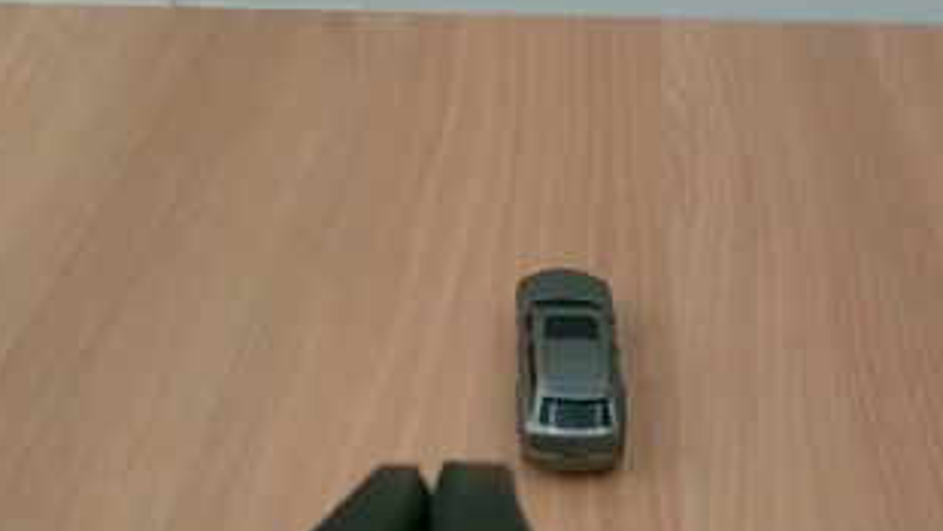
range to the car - 30 centimetres
